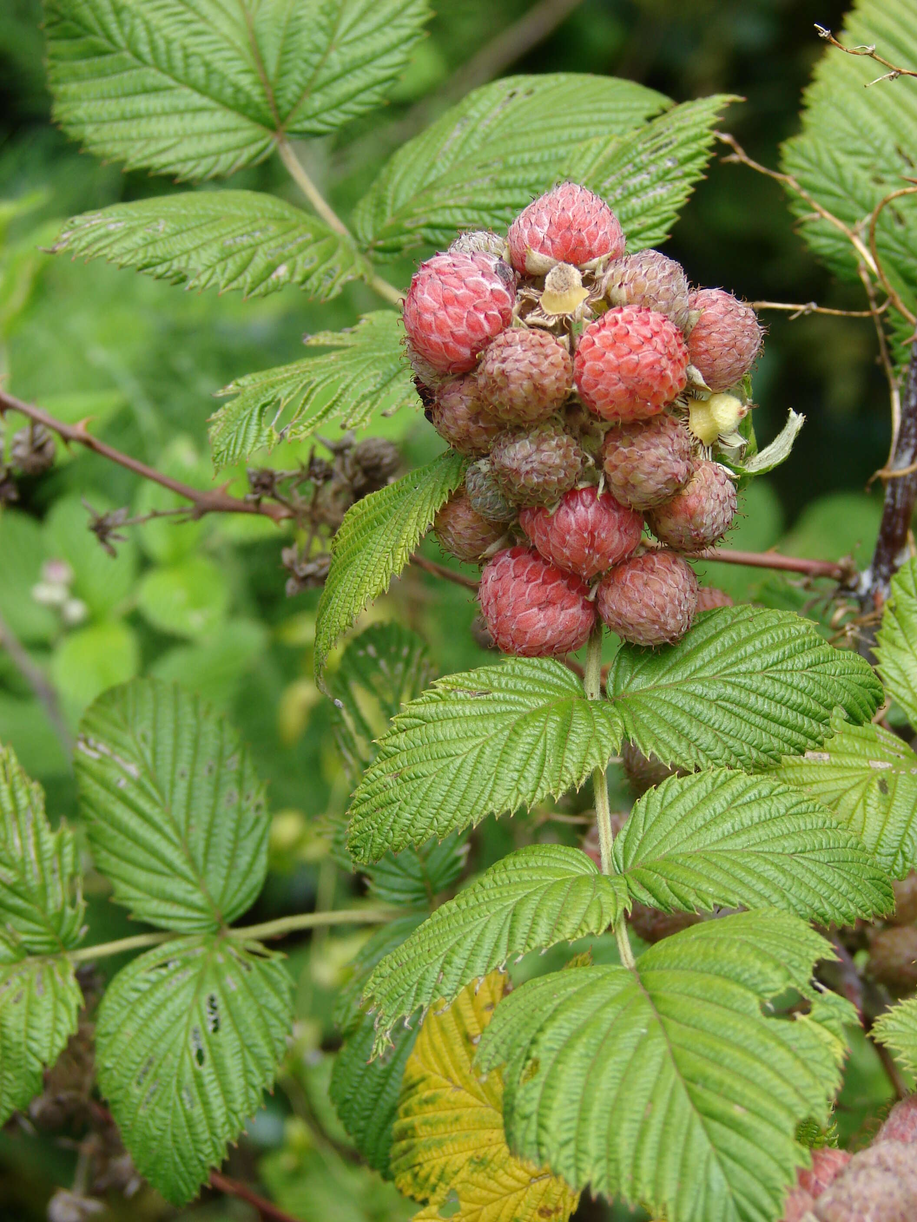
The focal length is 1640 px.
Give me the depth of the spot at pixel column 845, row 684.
From where the picture was taken, the spot at pixel column 845, row 684 is about 211 millimeters away.
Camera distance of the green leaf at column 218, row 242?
The estimated depth of the green leaf at column 218, row 242 from the camera is 247 millimeters.
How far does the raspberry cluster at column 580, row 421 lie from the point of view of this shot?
From where the picture was taken, the raspberry cluster at column 580, row 421 is about 206 millimeters away.
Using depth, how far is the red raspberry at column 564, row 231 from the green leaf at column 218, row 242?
The red raspberry at column 564, row 231 and the green leaf at column 218, row 242 are 66 millimeters apart.
